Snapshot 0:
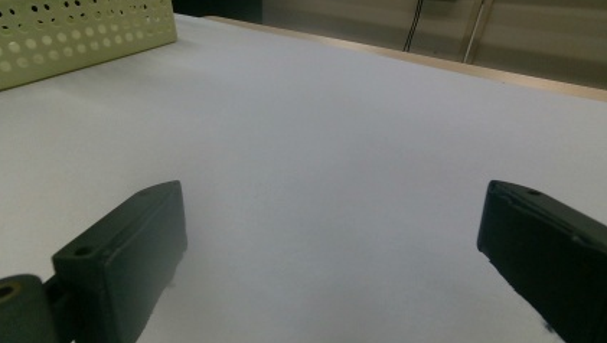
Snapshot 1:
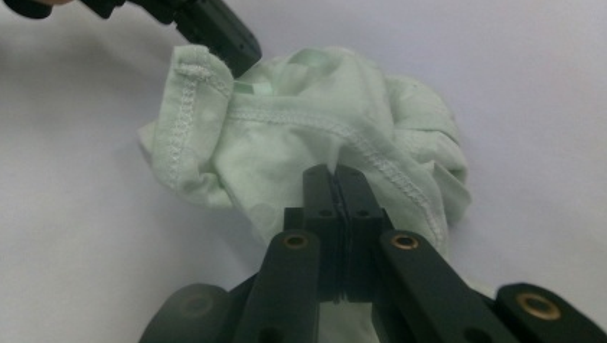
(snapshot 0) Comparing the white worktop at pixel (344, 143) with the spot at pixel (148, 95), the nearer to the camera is the white worktop at pixel (344, 143).
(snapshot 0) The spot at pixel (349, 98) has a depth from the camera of 12.3 inches.
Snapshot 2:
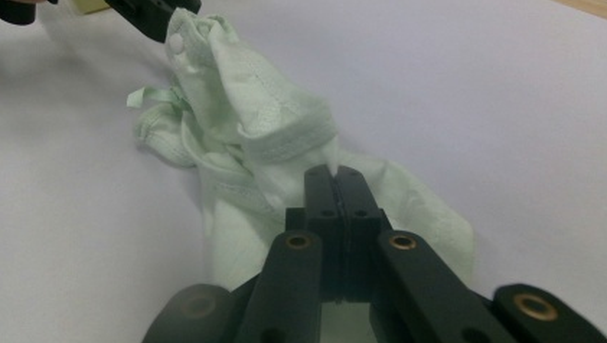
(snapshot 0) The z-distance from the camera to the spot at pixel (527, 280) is 3.0 inches.
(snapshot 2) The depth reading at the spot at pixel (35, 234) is 6.3 inches.
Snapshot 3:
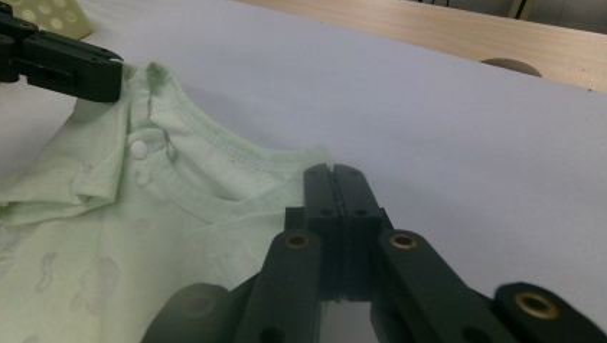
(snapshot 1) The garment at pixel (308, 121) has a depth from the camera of 4.0 inches.
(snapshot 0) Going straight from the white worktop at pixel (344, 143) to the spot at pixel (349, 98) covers 3.3 inches.
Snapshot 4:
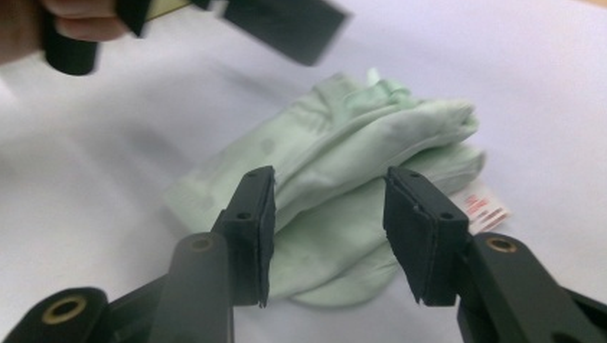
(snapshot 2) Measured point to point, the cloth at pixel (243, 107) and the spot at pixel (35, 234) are 5.4 inches apart.
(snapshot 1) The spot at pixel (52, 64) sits 8.2 inches from the camera.
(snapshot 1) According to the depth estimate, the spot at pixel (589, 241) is 5.1 inches from the camera.
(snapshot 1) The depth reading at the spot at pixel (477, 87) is 7.3 inches.
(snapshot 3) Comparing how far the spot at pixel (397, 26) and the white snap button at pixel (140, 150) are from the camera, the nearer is the white snap button at pixel (140, 150).
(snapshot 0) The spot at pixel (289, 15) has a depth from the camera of 63.0 inches.
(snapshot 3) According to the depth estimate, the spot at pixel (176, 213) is 6.2 inches from the camera.
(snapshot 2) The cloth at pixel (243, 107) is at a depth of 4.5 inches.
